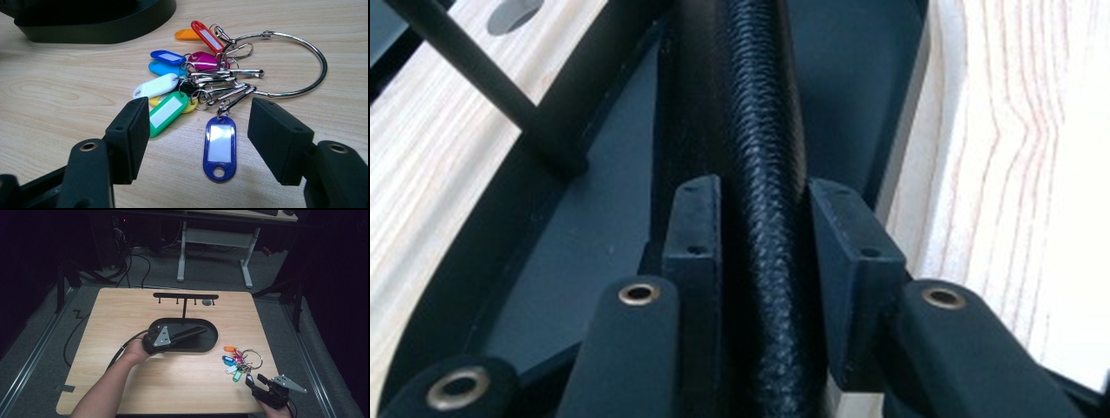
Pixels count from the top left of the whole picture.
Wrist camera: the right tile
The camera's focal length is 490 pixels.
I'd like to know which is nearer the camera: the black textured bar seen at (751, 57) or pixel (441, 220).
the black textured bar seen at (751, 57)
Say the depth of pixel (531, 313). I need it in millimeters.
approx. 197mm
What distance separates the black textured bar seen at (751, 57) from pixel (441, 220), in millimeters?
approx. 205mm
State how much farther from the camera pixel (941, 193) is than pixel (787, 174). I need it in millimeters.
approx. 65mm
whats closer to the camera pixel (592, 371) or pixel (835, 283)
pixel (592, 371)
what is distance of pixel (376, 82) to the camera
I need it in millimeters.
approx. 1373mm
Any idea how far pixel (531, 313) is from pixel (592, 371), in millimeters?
approx. 159mm
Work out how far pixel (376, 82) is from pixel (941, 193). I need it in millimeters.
approx. 1700mm
